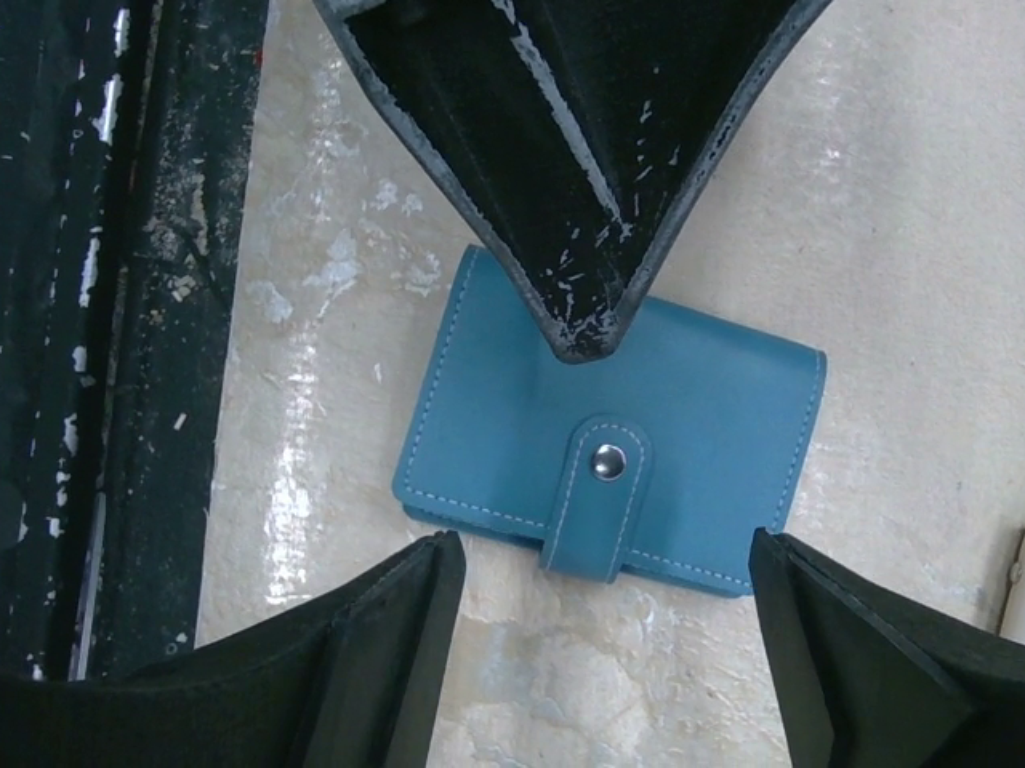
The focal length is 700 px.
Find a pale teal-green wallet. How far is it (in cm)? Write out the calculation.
Location: (615, 463)
Edge pixels: (425, 380), (793, 491)
Size in the image = sqrt((793 - 425)**2 + (491 - 380)**2) = 384 px
Actual size ~ 10.3 cm
Distance = focal length * actual size / size in the image = 700 * 10.3 / 384 = 18.8 cm
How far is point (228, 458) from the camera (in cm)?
19.7
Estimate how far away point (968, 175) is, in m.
0.221
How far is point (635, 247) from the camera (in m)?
0.126
